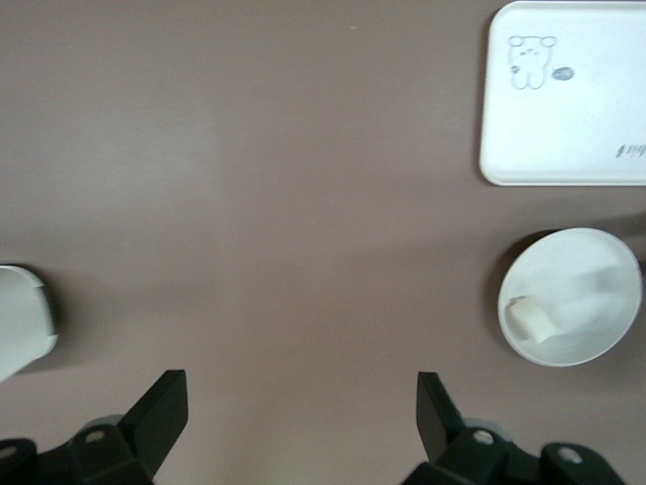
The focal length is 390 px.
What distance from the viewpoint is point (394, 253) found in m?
0.534

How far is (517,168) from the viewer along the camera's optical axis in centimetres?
50.8

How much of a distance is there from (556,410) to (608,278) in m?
0.216

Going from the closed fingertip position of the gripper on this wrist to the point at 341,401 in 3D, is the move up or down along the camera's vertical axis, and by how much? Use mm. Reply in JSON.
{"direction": "down", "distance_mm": 166}

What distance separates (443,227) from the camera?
20.83 inches

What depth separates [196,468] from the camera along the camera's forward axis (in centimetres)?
59.1

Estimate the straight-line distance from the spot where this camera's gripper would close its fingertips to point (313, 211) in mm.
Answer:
371

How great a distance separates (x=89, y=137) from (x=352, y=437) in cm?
55.3

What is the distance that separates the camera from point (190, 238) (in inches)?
20.49

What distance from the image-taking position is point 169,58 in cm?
47.4

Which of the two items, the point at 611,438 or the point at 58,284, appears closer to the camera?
the point at 58,284

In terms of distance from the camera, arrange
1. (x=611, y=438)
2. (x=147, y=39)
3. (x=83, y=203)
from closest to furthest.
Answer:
(x=147, y=39) → (x=83, y=203) → (x=611, y=438)

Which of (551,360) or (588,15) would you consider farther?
(551,360)

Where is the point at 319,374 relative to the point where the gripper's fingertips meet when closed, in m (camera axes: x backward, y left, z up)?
(-0.402, -0.001, -0.122)

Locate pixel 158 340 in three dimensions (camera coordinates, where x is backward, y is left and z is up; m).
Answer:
(-0.547, 0.235, -0.131)

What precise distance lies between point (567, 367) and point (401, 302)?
0.277 metres

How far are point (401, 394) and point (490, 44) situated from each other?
0.486m

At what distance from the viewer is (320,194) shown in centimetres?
51.4

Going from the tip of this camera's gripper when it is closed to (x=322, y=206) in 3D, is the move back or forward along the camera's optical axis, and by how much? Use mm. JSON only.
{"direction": "forward", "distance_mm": 353}

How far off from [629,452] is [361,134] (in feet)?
2.108

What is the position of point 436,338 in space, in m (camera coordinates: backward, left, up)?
(-0.562, -0.159, -0.132)

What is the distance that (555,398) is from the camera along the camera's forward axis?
0.589m

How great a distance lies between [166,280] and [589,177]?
586 millimetres

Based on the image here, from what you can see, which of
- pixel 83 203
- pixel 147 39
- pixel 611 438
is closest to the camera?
pixel 147 39

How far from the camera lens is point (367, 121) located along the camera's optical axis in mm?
498

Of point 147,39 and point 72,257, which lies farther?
point 72,257

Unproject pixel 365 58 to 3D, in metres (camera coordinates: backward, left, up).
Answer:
(-0.482, -0.049, 0.233)
